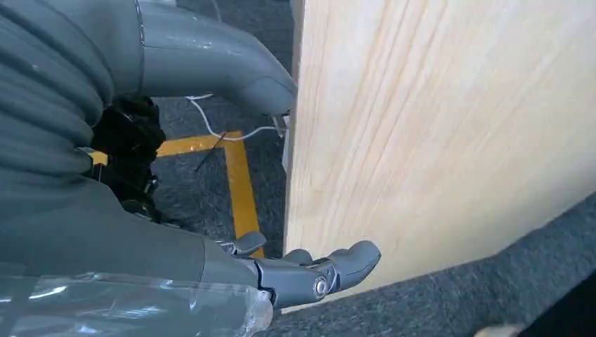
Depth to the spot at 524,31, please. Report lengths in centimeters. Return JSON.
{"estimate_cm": 21.1}
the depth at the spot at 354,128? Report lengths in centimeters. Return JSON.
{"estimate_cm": 24.4}
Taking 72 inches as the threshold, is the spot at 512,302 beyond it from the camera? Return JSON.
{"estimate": false}
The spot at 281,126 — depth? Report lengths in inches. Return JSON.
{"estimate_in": 39.9}
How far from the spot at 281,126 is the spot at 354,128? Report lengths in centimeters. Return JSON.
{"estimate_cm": 78.4}
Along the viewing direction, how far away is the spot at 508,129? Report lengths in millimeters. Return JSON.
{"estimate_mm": 311}
